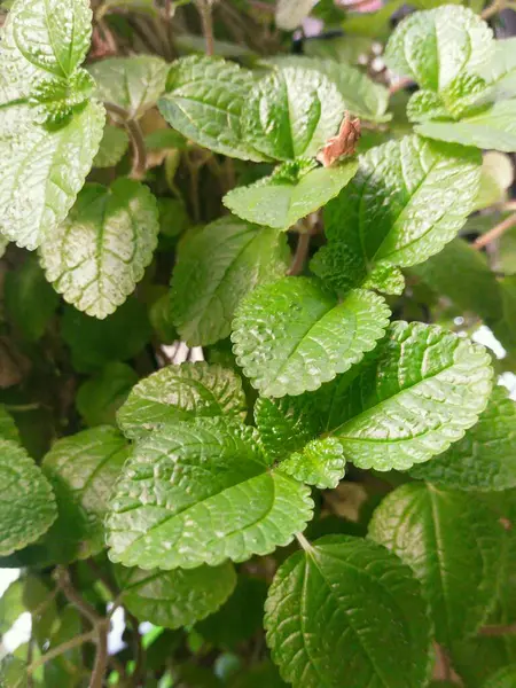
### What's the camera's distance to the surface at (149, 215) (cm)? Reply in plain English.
Measured from the camera, the surface at (149, 215) is 22.9 cm away.

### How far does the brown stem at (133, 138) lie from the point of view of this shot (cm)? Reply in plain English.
The brown stem at (133, 138) appears at a camera distance of 24.2 cm.

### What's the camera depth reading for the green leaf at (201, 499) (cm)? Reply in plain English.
The depth of the green leaf at (201, 499) is 18.1 cm.

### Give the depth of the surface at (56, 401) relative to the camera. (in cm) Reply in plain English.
As far as I can tell, the surface at (56, 401) is 29.1 cm from the camera.

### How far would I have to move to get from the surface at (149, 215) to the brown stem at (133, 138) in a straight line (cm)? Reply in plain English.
The surface at (149, 215) and the brown stem at (133, 138) are 2.5 cm apart.

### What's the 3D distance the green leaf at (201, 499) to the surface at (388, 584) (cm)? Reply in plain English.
Taking depth into account, the green leaf at (201, 499) and the surface at (388, 584) are 4.8 cm apart.

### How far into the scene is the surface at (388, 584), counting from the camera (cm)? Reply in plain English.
The photo places the surface at (388, 584) at a depth of 20.1 cm.

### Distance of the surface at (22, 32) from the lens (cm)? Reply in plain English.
Relative to the camera, the surface at (22, 32) sits at a depth of 21.4 cm.

